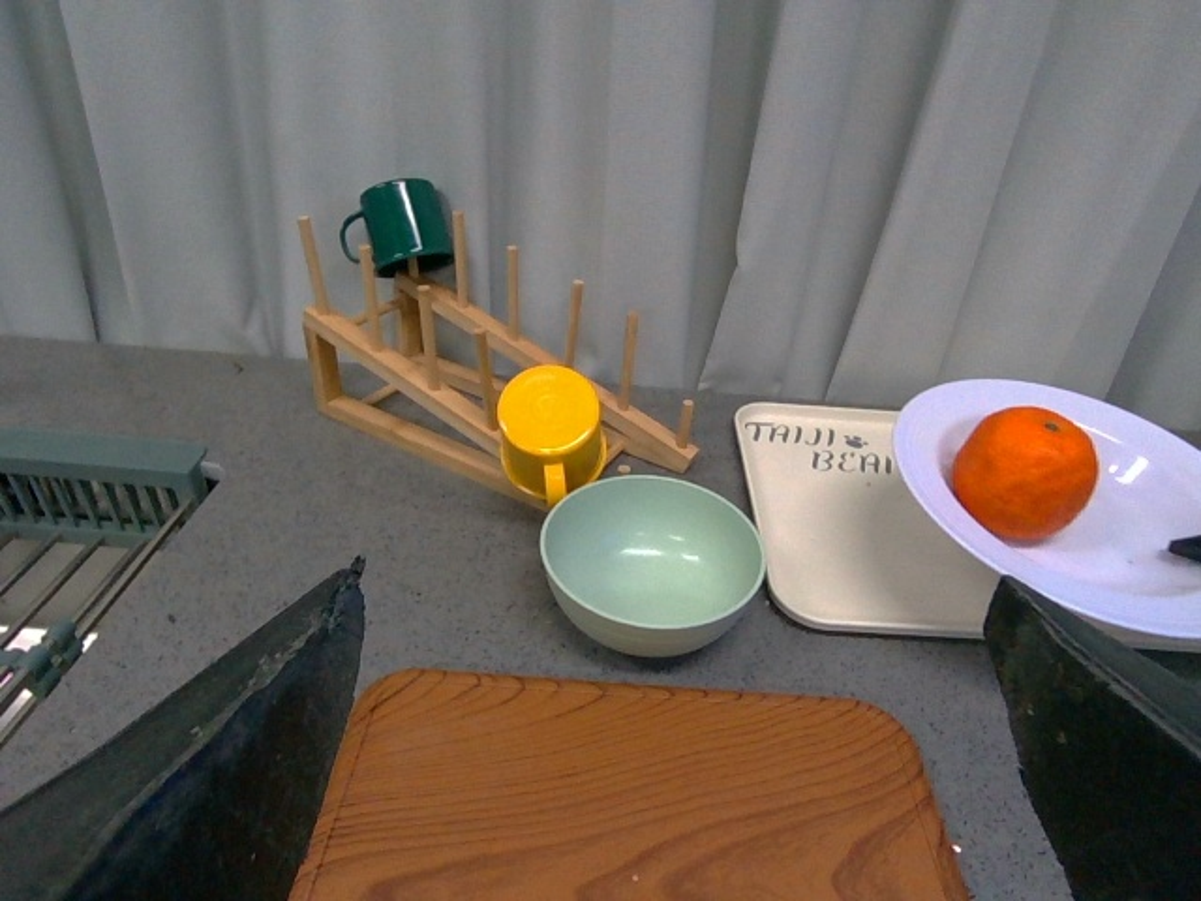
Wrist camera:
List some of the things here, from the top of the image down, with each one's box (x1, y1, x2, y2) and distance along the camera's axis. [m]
1. dark green mug: [340, 178, 452, 278]; 0.639 m
2. wooden rack: [298, 212, 698, 509]; 0.709 m
3. yellow mug: [497, 364, 606, 507]; 0.485 m
4. orange fruit: [951, 405, 1100, 542]; 0.466 m
5. light green bowl: [540, 475, 766, 657]; 0.509 m
6. brown wooden board: [291, 670, 968, 901]; 0.367 m

